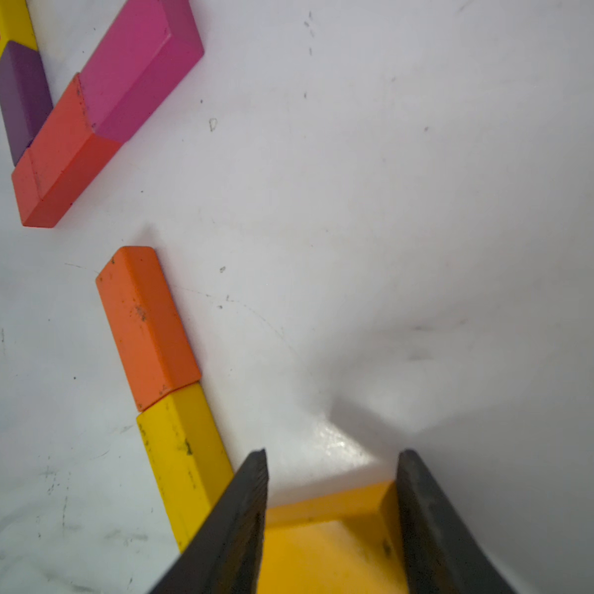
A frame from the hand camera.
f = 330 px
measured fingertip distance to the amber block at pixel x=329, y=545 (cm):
1.7
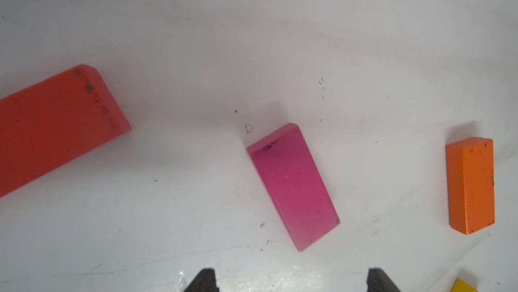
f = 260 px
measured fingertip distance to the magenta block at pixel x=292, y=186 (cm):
5.0
